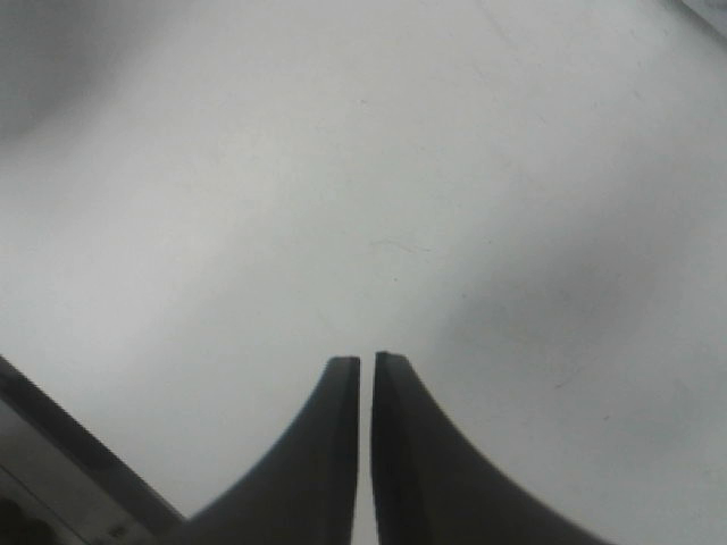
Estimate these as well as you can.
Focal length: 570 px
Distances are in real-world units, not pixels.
The distance separating the spot at pixel column 437, row 414 and the spot at pixel column 531, row 34 is roughly 21.1cm.
From the viewpoint of this photo, the spot at pixel column 620, row 127 is 25.1cm away.
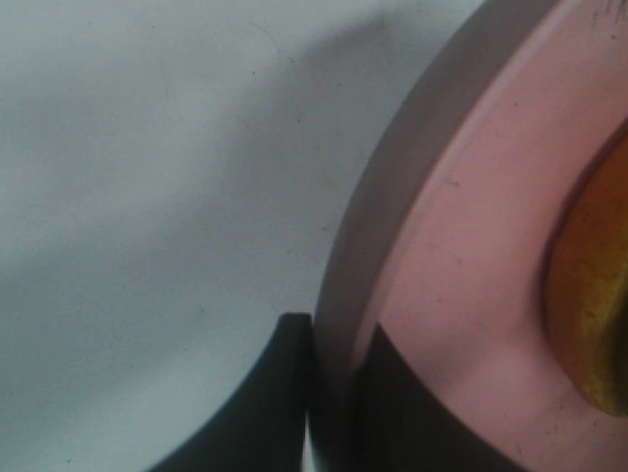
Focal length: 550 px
The distance separating the spot at pixel column 198, row 9 and the spot at pixel column 347, row 113 is roughly 8.8cm.
From the viewpoint of this photo, the spot at pixel column 347, row 113 is 26.9cm away.
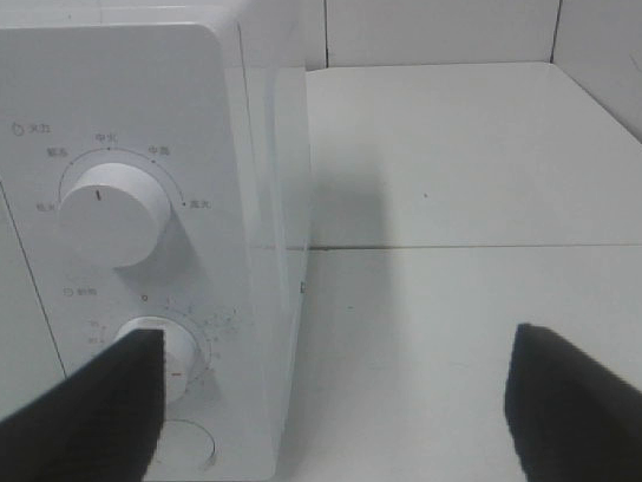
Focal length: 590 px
The distance separating the spot at pixel column 470, row 17 and the spot at pixel column 119, row 282 is roughly 88.8cm.
From the viewpoint of this photo, the spot at pixel column 369, row 412 is 38.3cm away.
